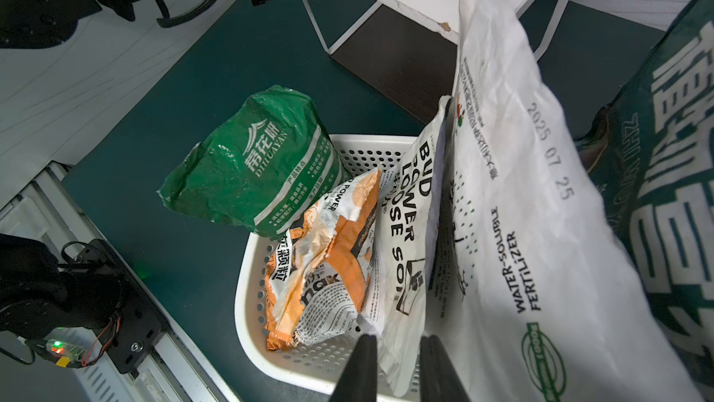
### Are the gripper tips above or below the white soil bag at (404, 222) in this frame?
below

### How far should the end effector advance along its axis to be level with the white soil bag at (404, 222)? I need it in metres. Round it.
0.10

